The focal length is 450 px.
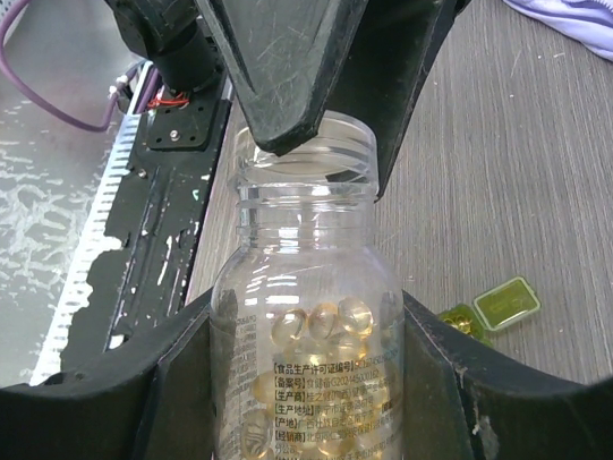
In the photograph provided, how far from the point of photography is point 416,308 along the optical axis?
11.8 centimetres

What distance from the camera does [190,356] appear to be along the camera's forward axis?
10.0cm

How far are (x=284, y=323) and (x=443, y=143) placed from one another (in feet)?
1.163

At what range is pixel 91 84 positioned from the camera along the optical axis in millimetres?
564

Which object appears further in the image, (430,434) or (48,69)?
(48,69)

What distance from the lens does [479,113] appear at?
16.41 inches

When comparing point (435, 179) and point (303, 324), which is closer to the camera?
point (303, 324)

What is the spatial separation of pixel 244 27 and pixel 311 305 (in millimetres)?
67

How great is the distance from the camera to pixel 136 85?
54.3 cm

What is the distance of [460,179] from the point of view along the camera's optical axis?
38.9 centimetres

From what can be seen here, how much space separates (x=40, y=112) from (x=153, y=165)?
20.4 centimetres

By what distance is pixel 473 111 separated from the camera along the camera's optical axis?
420mm

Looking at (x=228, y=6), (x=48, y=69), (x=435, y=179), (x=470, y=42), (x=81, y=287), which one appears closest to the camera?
(x=228, y=6)

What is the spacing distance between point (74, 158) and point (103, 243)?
0.131 metres

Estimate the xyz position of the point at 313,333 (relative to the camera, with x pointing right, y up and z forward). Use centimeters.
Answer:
(0.2, -2.2, 9.6)

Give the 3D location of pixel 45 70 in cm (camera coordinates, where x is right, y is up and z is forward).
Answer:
(-34.5, 21.1, 59.7)

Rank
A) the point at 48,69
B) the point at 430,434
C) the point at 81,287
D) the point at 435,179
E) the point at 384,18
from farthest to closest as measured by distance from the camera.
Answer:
the point at 48,69 → the point at 81,287 → the point at 435,179 → the point at 384,18 → the point at 430,434

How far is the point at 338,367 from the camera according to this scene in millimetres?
96

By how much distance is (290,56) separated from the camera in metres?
0.098

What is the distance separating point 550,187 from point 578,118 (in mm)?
78

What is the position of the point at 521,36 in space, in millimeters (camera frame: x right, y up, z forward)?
(218, 195, 449)

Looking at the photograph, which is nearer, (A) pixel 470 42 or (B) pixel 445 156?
(B) pixel 445 156

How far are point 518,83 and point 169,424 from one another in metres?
0.445
